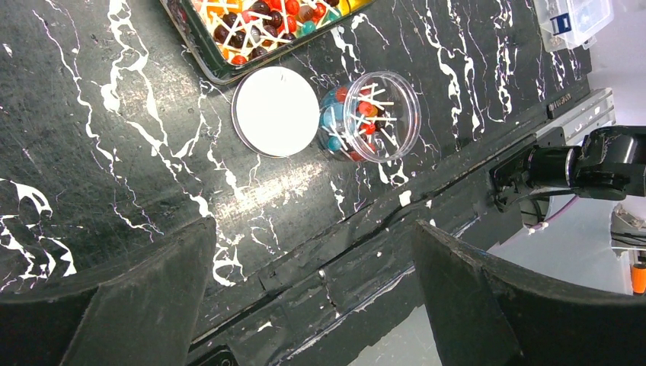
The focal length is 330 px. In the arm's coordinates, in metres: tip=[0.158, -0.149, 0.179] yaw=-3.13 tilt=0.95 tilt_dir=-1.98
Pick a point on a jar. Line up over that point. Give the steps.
Jar: at (371, 114)
Going straight down, the gripper lands at: (222, 198)
Gap right in the image ≈ 0.147 m
Gap up in the image ≈ 0.083 m
Image right, in the arm's axes = (cos(yaw), sin(yaw)) = (cos(-3.13), sin(-3.13)) = (-1.000, -0.012)
Image up, in the arm's axes = (-sin(yaw), cos(yaw)) = (0.012, -1.000)
Move = gap right × image right + gap up × image up = 0.147 × (-1.000, -0.012) + 0.083 × (0.012, -1.000) = (-0.146, -0.085) m
Target = tip + move = (0.158, -0.149) + (-0.146, -0.085) = (0.012, -0.234) m
Distance to move = √((-0.146)² + (-0.085)²) = 0.169 m
Lined up already (within 0.02 m)? 0.169 ≥ 0.02, so no
